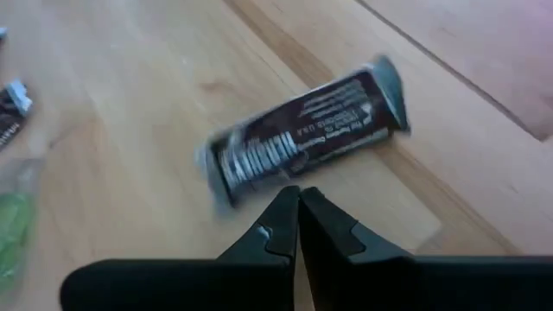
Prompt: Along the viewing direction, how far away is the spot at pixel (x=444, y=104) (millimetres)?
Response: 104 millimetres

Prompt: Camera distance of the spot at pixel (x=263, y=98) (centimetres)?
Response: 12.3 centimetres

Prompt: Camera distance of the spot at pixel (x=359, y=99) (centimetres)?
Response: 10.1 centimetres

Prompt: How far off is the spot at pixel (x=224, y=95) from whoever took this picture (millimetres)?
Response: 128 millimetres

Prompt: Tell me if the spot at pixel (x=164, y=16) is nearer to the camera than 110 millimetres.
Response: no

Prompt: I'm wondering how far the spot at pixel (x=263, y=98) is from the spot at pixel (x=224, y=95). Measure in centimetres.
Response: 1.9 centimetres

